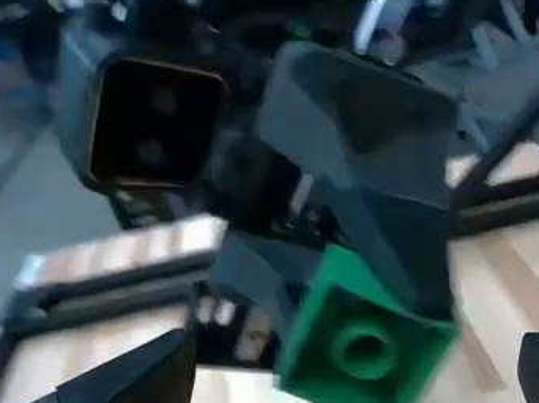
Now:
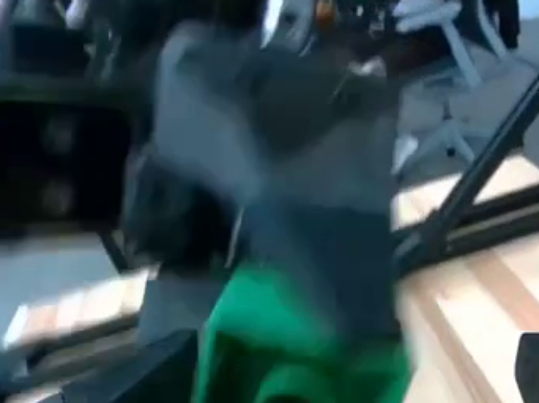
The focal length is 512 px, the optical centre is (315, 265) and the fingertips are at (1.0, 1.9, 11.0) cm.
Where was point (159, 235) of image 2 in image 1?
[233, 201]
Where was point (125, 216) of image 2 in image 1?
[205, 180]
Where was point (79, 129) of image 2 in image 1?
[180, 93]
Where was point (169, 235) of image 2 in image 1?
[240, 202]
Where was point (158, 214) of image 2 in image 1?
[240, 183]
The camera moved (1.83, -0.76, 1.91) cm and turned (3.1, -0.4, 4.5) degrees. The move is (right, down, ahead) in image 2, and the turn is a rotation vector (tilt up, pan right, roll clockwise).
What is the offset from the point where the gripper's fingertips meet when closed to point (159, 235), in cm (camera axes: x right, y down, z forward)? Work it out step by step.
Same point in image 1: (233, 201)
Lens distortion: small
With the camera's turn undone = (233, 201) rotated by (-3.1, 0.4, -4.5) degrees = (233, 235)
Shift in x = 233 − 159 = 74 px
Pixels from centre = 233 − 315 = -82 px
Depth = (focal length × move right − pixels from centre × move ahead) ÷ shift = (512 × 1.83 − (-82) × 1.91) ÷ 74 = (936.96 − (-156.62)) ÷ 74 = 1093.58 ÷ 74 = 14.8 cm
Right of the camera = (x − centre x) × depth ÷ focal length = (159 − 315) × 14.8 ÷ 512 = -4.5 cm
Down from the camera = (y − centre y) × depth ÷ focal length = (235 − 265) × 14.8 ÷ 512 = -0.9 cm
From the fingertips = (right, down, depth) − fingertips = (-4.5, -0.9, 14.8) − (1.0, 1.9, 11.0) = (-5.5, -2.8, 3.8) cm
If I closed now, would that point be between the fingertips? no
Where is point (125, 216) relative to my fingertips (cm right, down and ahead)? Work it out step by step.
Same point in image 1: (205, 180)
Lens distortion: small
With the camera's turn undone = (205, 180) rotated by (-3.1, 0.4, -4.5) degrees = (204, 217)
Shift in x = 204 − 125 = 79 px
Pixels from centre = 204 − 315 = -111 px
Depth = (focal length × move right − pixels from centre × move ahead) ÷ shift = (512 × 1.83 − (-111) × 1.91) ÷ 79 = (936.96 − (-212.01)) ÷ 79 = 1148.97 ÷ 79 = 14.5 cm
Right of the camera = (x − centre x) × depth ÷ focal length = (125 − 315) × 14.5 ÷ 512 = -5.4 cm
Down from the camera = (y − centre y) × depth ÷ focal length = (216 − 265) × 14.5 ÷ 512 = -1.4 cm
From the fingertips = (right, down, depth) − fingertips = (-5.4, -1.4, 14.5) − (1.0, 1.9, 11.0) = (-6.4, -3.3, 3.5) cm
If I closed now, would that point be between the fingertips? no
